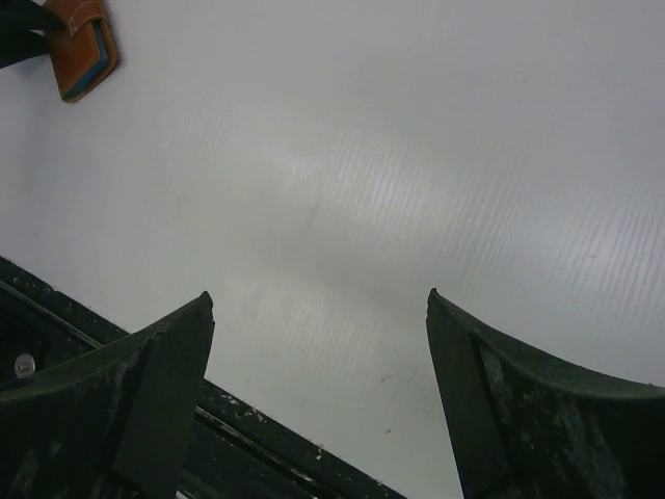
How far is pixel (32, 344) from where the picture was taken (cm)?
Estimated at 40.8 cm.

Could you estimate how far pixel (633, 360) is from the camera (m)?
It's about 0.235 m away.

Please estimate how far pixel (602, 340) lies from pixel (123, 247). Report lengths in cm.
Best guess: 38.9 cm.

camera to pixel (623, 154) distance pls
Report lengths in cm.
Depth: 24.3 cm.

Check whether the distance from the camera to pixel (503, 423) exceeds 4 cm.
yes

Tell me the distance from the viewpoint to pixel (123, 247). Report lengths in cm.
The depth is 38.0 cm.

